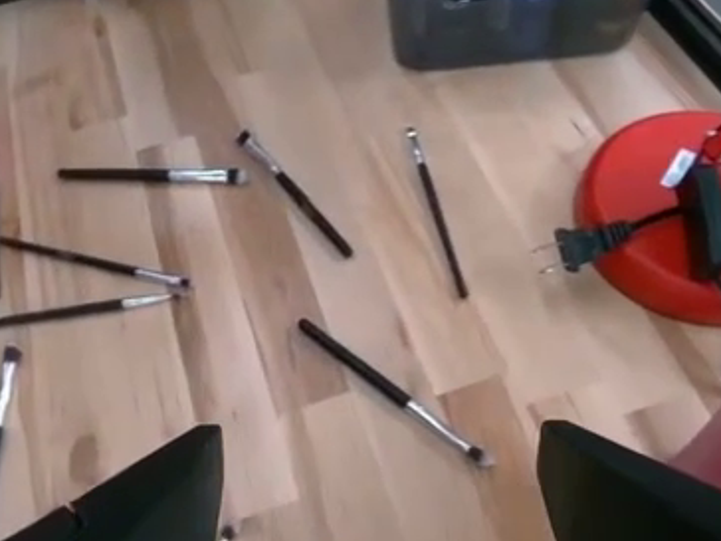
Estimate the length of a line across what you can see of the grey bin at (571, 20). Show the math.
Real size ≈ 17.4 cm
Edges: (391, 23), (636, 23)
Size in pixels = 636 - 391 = 245 px
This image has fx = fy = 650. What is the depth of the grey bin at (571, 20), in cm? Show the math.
Depth = focal length * real size / size in pixels = 650 * 17.4 / 245 = 46.2 cm
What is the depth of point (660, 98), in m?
0.45
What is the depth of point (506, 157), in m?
0.44
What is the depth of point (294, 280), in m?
0.40
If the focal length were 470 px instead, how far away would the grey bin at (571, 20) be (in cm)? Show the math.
Depth = focal length * real size / size in pixels = 470 * 17.4 / 245 = 33.4 cm
